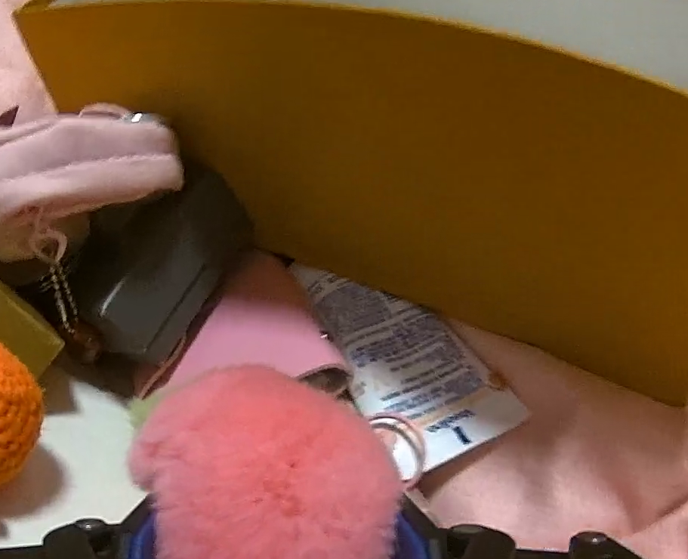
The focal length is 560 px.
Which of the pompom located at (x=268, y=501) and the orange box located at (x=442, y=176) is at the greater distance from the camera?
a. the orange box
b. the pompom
a. the orange box
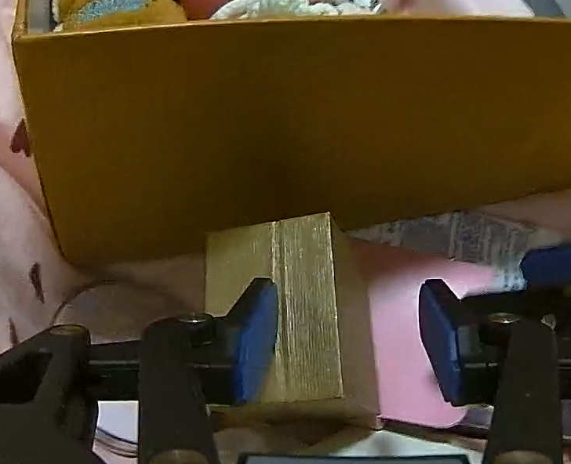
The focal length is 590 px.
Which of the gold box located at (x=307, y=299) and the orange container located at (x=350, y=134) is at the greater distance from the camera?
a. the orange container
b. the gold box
a. the orange container
